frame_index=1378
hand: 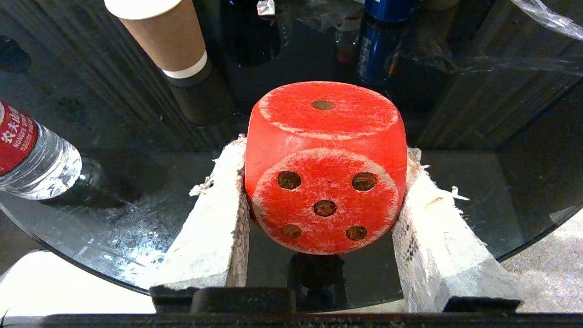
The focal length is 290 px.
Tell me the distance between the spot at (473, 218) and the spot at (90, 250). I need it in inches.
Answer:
13.4 inches
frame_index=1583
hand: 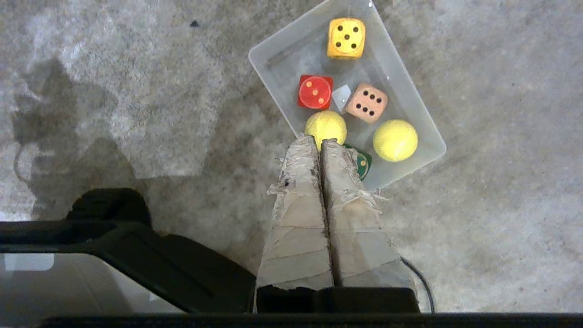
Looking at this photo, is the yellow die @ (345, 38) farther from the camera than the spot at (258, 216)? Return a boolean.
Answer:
false
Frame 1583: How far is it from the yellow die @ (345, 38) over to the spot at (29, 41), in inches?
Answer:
20.8 inches
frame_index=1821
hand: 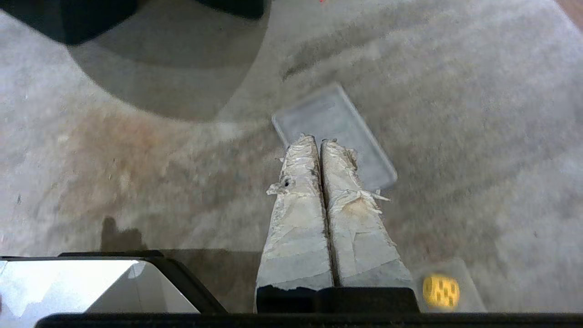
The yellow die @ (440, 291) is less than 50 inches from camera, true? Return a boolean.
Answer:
true
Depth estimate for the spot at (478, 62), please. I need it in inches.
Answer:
28.1 inches
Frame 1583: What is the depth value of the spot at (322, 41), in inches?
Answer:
18.3 inches
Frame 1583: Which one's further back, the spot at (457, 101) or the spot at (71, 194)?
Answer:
the spot at (71, 194)
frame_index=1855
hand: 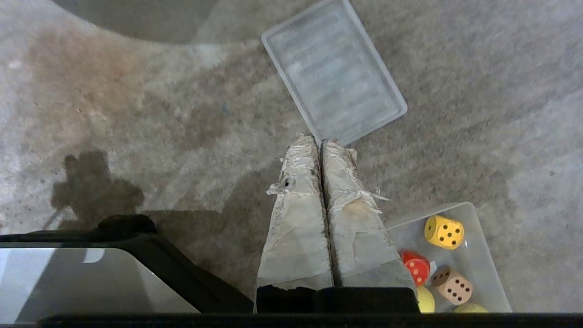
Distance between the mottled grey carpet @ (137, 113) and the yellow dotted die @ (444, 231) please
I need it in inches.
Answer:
25.0 inches
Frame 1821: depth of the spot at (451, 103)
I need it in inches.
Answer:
27.2 inches
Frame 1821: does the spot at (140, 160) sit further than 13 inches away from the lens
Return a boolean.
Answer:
true
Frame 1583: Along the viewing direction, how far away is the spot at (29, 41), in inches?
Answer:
19.5 inches
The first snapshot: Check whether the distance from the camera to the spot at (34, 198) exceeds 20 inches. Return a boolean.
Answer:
false
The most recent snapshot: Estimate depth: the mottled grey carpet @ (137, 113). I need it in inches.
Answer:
23.7 inches
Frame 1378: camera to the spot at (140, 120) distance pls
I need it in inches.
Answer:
12.4 inches
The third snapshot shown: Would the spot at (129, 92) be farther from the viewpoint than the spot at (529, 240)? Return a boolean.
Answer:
true
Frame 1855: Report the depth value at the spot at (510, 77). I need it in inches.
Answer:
22.1 inches
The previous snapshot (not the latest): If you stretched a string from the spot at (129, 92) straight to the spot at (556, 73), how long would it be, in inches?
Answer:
41.7 inches
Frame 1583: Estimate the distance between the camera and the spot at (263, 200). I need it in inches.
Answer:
21.0 inches
